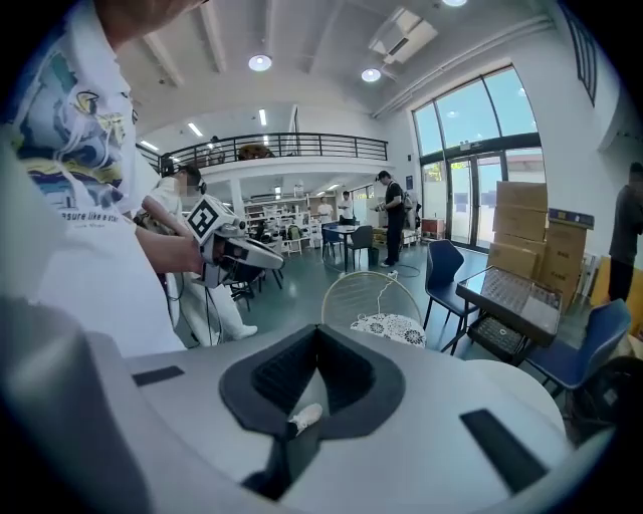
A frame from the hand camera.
Prompt: Do you have the chair in sight?
Response: Yes

Prompt: Camera distance of the point at (201, 242)?
Response: About 23.5 cm

